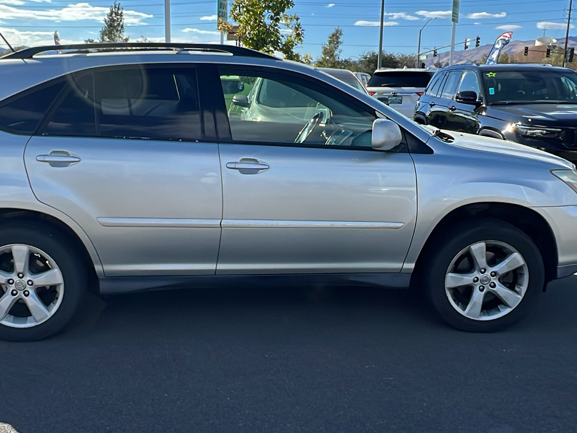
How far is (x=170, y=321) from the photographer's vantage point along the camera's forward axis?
4.23 m

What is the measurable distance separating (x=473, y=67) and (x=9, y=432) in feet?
27.4

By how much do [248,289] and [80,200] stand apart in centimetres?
171

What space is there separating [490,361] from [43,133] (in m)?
2.95

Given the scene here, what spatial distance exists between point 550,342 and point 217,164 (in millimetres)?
2361

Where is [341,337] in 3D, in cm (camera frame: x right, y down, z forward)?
(33, 77, 404)

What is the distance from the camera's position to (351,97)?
4.02 m

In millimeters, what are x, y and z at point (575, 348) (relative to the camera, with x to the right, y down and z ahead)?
(1755, 811, 4013)

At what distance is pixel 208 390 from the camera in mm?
3321

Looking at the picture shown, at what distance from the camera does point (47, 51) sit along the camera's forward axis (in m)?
4.03

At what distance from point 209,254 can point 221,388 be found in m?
0.86

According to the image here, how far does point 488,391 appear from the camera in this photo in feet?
11.2

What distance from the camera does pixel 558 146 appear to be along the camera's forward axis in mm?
7447

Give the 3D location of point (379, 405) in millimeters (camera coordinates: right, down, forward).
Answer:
(455, 952, 3226)

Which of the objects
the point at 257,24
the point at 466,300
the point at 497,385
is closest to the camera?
the point at 497,385

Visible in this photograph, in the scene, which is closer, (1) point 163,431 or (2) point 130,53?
(1) point 163,431

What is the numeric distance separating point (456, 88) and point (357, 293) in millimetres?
5932

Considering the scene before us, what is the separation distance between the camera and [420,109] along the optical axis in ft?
36.5

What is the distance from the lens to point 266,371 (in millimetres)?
3552

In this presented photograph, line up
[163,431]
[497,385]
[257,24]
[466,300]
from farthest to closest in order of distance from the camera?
[257,24] > [466,300] > [497,385] > [163,431]

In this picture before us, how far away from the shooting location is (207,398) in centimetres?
324

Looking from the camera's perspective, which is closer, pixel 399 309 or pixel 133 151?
pixel 133 151

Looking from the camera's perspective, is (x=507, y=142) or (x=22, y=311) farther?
(x=507, y=142)
